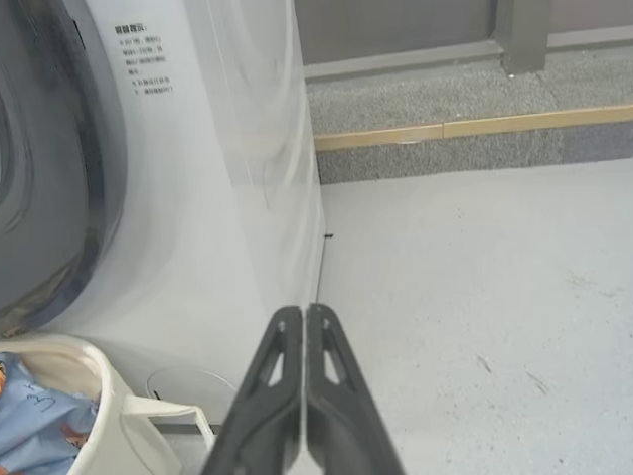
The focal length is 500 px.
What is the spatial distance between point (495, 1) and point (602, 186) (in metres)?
0.55

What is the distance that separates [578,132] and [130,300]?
97.0cm

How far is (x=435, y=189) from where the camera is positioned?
3.577ft

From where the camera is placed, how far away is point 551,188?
1.03 m

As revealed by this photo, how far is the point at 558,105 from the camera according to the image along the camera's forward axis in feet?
3.49

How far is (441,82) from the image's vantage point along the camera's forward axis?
1.25 meters

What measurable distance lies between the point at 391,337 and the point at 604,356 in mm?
286

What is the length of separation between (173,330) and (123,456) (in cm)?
12.9

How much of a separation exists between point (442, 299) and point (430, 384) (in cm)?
17.4

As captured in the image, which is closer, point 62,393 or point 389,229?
point 62,393

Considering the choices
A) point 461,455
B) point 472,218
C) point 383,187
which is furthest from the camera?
point 383,187

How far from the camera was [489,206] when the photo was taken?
3.310 feet

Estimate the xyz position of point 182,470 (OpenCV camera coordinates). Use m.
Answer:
(-0.164, 0.285, 0.595)

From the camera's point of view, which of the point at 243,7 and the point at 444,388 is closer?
the point at 243,7

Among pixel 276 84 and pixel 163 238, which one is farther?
pixel 276 84

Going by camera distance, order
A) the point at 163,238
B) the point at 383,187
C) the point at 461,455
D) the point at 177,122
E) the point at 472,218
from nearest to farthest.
1. the point at 177,122
2. the point at 163,238
3. the point at 461,455
4. the point at 472,218
5. the point at 383,187

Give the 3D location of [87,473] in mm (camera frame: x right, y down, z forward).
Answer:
(-189, 194, 397)

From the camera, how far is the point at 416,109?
1153mm

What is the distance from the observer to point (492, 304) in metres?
0.78

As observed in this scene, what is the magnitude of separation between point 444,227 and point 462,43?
0.60 meters

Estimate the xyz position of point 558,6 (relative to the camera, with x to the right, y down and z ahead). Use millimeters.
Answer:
(582, -558, 1216)

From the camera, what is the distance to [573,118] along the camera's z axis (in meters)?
1.04

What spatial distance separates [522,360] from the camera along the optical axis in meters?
0.69
